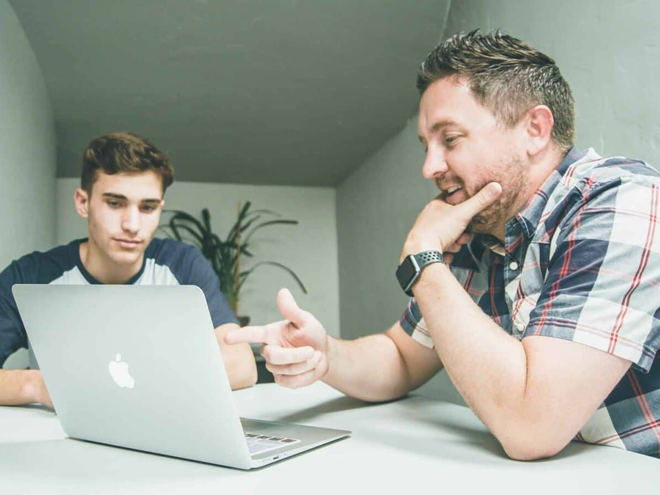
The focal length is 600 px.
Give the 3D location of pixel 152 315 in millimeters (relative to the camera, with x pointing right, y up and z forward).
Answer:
(-218, -84, 721)

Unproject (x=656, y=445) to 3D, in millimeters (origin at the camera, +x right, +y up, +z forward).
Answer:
(522, -317, 1002)

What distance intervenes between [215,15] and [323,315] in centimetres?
243

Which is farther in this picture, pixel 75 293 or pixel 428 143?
pixel 428 143

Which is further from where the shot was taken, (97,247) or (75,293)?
(97,247)

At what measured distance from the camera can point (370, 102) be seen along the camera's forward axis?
10.7 ft

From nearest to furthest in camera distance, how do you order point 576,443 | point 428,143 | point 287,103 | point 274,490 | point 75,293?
point 274,490 < point 75,293 < point 576,443 < point 428,143 < point 287,103

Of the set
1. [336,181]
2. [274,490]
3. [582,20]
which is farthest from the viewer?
[336,181]

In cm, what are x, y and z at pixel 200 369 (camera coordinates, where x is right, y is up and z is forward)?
(-16, -15, 71)

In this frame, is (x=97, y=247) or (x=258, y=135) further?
(x=258, y=135)

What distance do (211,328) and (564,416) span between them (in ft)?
1.67

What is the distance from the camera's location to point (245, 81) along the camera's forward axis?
303 cm

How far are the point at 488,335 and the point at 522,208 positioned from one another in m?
0.40

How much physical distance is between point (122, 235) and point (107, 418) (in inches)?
43.4

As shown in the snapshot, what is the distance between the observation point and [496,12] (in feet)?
7.62

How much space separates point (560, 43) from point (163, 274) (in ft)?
4.90

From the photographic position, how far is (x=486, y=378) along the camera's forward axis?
90 cm

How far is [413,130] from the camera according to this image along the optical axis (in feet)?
10.6

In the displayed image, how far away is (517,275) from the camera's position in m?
1.21

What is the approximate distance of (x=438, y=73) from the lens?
1.29 m

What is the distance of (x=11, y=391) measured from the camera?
122cm

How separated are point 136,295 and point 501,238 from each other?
2.80ft

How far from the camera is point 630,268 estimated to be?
2.99 ft
